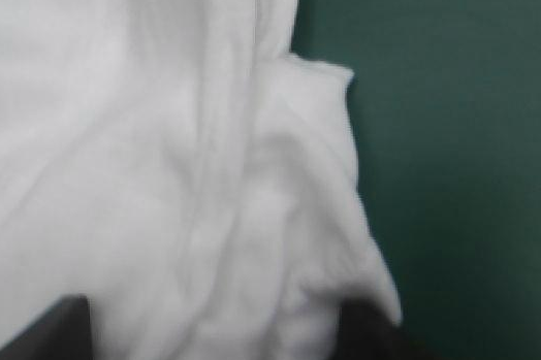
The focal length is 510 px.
Aiming the tool tip at the cloth at (120, 141) without moving forward requires three centimetres left and four centimetres up.
Depth-wise, along the approach, the cloth at (120, 141) lies in front of the fingers by three centimetres.
